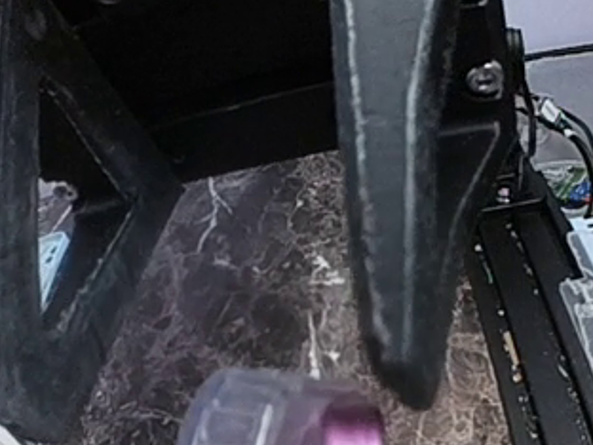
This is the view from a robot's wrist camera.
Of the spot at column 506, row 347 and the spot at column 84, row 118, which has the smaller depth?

The spot at column 84, row 118.

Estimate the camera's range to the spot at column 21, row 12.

About 4.1 in.

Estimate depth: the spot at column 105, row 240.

About 4.7 in.

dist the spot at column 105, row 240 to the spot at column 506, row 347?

About 13.3 in.

